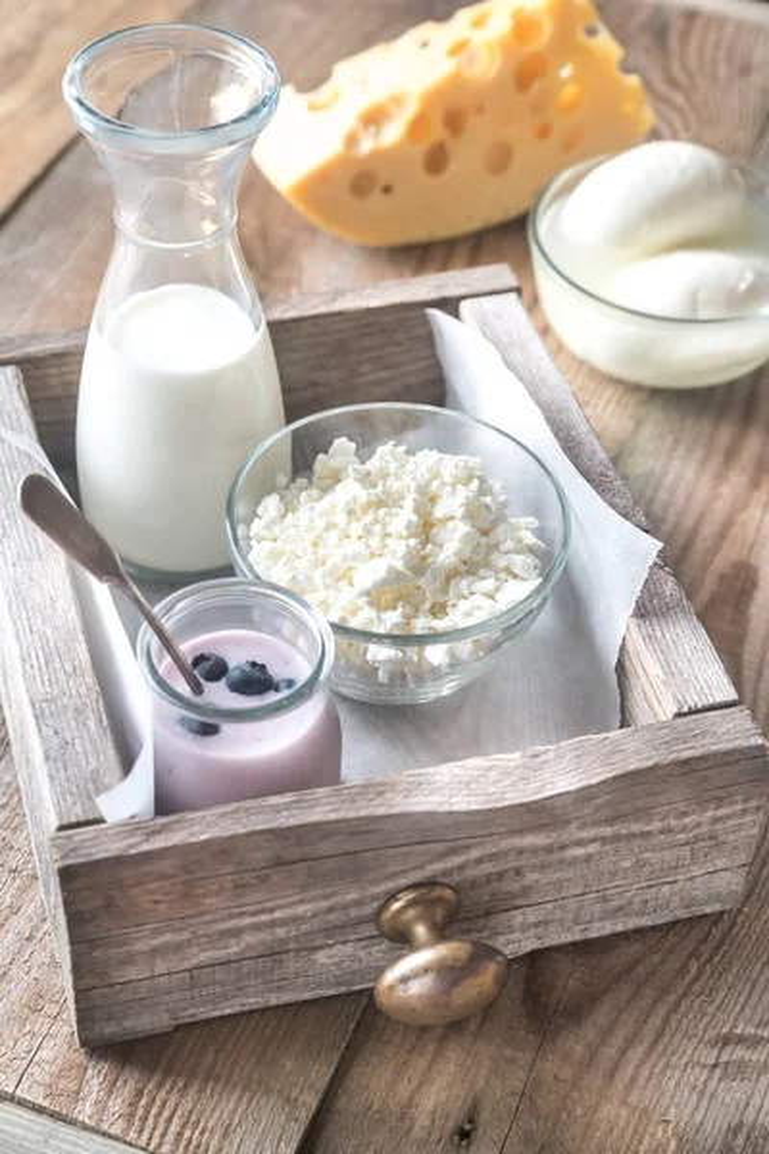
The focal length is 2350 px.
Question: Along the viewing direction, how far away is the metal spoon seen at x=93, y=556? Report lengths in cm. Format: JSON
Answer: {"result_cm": 71.0}

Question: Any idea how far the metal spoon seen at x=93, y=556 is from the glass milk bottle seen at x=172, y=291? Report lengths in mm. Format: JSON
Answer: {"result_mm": 127}

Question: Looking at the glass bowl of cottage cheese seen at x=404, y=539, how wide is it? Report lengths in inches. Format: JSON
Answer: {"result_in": 4.3}

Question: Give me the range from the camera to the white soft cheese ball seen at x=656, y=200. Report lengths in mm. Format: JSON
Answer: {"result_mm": 946}

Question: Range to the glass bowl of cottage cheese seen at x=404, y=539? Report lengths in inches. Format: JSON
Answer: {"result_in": 30.2}

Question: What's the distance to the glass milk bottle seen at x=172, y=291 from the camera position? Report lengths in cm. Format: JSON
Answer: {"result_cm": 79.7}

